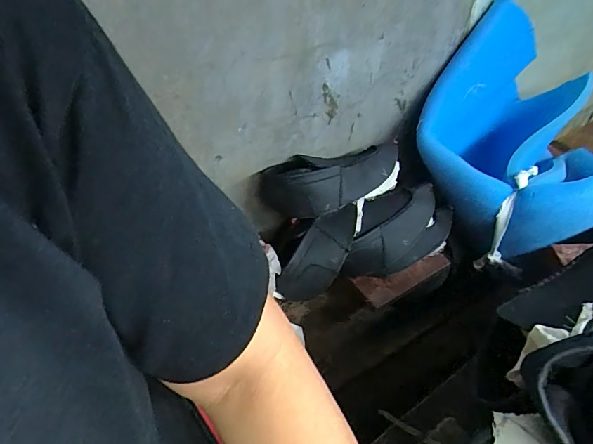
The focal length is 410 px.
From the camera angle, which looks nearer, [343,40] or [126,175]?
[126,175]

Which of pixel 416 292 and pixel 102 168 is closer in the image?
pixel 102 168

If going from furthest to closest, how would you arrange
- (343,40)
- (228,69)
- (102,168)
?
(343,40) > (228,69) > (102,168)

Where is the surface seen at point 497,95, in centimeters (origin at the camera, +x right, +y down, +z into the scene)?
(46.6, -29.4, 95.8)

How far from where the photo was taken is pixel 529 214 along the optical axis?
725mm

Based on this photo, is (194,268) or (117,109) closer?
(117,109)

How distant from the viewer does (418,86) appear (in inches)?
34.35

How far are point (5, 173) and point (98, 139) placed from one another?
0.100 feet

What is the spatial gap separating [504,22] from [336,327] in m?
0.699

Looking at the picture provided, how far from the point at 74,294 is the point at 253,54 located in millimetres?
566

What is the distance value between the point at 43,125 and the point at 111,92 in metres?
0.030

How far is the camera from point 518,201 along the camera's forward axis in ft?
2.364

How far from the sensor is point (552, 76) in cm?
119.7

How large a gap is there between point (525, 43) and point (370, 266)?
59.1 cm

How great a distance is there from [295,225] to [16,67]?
0.657m

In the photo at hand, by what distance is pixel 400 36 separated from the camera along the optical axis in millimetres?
764

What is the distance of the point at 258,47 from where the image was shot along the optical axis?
0.625m

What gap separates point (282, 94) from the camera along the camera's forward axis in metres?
0.699

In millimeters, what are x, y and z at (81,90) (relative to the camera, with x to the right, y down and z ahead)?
(-71, -43, 135)

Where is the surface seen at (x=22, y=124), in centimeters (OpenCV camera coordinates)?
(-8.0, -2.8, 12.1)

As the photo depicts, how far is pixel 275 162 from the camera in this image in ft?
2.555

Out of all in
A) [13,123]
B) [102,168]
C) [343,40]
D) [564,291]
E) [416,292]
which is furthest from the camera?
[416,292]

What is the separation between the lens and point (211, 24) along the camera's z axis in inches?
21.98
